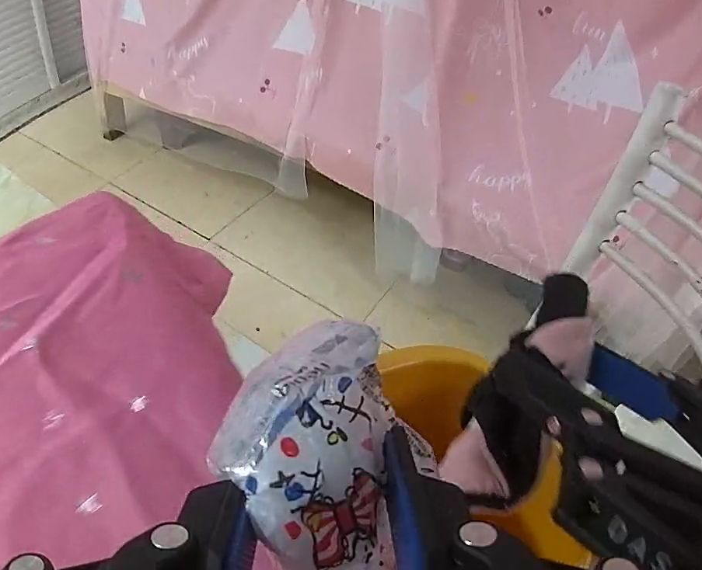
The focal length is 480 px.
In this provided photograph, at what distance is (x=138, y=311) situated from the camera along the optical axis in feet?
0.729

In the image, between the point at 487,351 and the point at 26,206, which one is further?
the point at 26,206

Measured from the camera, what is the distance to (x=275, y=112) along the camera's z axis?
46.05 inches

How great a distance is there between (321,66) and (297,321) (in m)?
0.631

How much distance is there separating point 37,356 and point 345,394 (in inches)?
7.01

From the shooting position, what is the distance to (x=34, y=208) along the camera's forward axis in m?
1.363

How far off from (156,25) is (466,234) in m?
1.076

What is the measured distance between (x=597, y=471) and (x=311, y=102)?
44.60 inches

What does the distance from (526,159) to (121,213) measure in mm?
876

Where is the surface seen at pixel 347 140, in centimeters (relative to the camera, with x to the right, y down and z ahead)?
(-0.7, -34.5, 110.7)

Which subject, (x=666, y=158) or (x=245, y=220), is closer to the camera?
(x=666, y=158)

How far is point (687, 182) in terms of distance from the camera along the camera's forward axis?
13.34 inches

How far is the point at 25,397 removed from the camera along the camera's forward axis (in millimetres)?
181

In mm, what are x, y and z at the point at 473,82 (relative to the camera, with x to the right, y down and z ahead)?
(260, -431, 926)

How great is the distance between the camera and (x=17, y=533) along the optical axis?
14.1 cm

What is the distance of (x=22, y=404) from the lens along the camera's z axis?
0.587 feet

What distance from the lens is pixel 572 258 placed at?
0.465 metres

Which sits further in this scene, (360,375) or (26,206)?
(26,206)

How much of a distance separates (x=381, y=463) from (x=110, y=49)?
66.92 inches

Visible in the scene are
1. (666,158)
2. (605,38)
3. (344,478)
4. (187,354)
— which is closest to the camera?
(344,478)

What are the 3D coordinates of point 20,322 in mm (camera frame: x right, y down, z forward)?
(-174, 16, 208)

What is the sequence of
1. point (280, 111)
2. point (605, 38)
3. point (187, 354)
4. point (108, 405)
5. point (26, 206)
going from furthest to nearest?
1. point (26, 206)
2. point (280, 111)
3. point (605, 38)
4. point (187, 354)
5. point (108, 405)

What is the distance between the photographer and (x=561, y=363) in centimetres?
17.5
